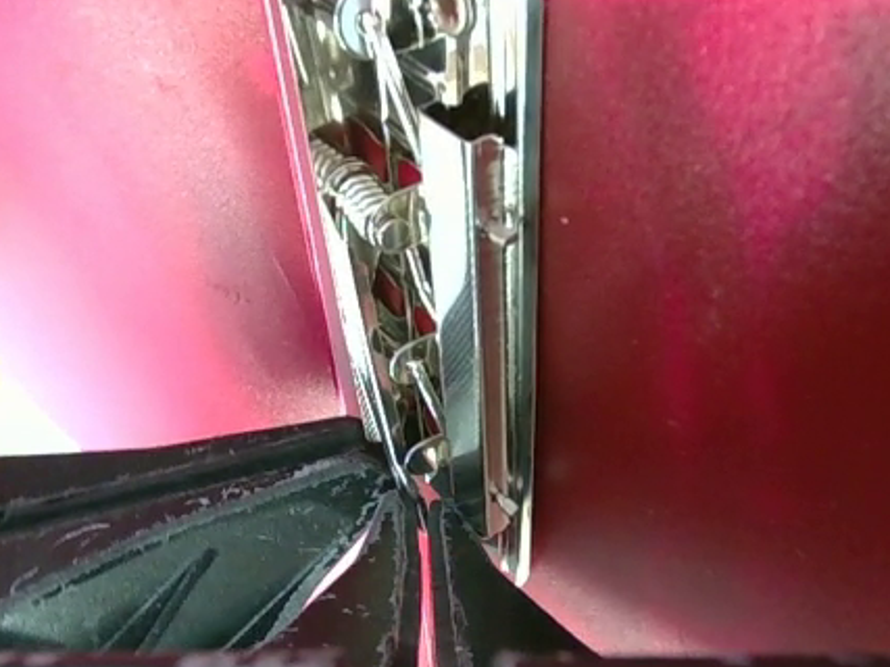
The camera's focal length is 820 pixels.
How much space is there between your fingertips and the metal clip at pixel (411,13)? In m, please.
0.091
